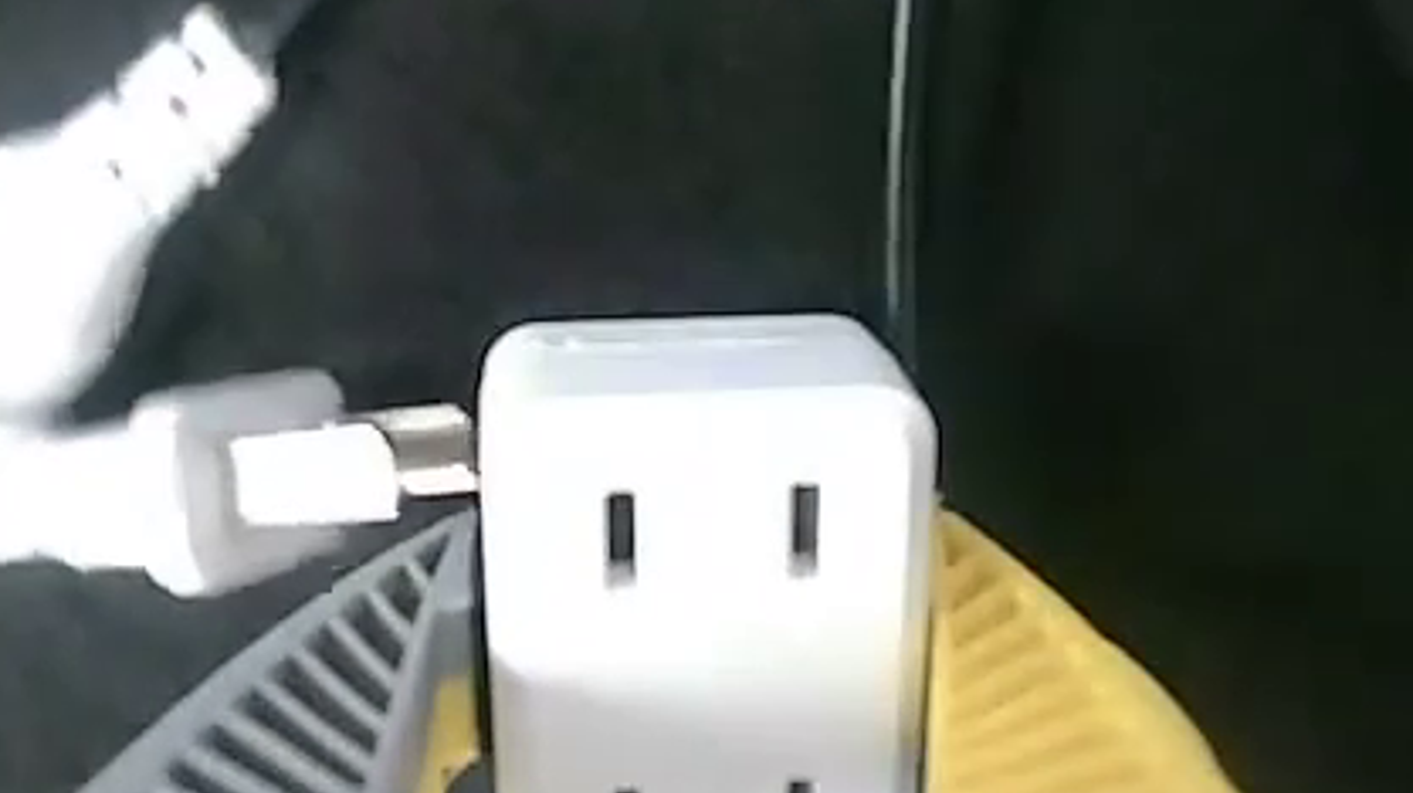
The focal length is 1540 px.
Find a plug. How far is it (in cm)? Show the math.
Position in the image: (706, 493)
Edge pixels: (494, 692), (921, 678)
Apparent size = √((921 - 494)² + (692 - 678)²) = 427 px
Physical size ≈ 3.0 cm
Distance from the camera = focal length × physical size / apparent size = 1540 × 3.0 / 427 = 10.8 cm
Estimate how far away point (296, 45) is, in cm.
13.1
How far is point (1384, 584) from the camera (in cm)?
12.0
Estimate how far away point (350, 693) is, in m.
0.10
